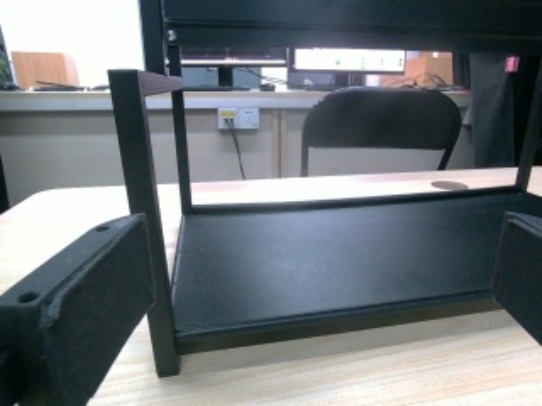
<question>distance camera the spot at (x=24, y=65)
Options: 23.1 m | 3.2 m | 12.0 m | 6.2 m</question>
<answer>3.2 m</answer>
<question>Tell me the distance from the viewpoint to the spot at (x=541, y=29).
Options: 0.4 m | 1.9 m | 1.1 m | 0.6 m</question>
<answer>0.4 m</answer>
<question>Of the spot at (x=31, y=54) and the spot at (x=315, y=366), which has the smaller depth?
Options: the spot at (x=31, y=54) | the spot at (x=315, y=366)</question>
<answer>the spot at (x=315, y=366)</answer>
<question>Depth order question: does the spot at (x=300, y=95) come after the spot at (x=249, y=361) going away from the camera?
Options: Yes | No</question>
<answer>Yes</answer>
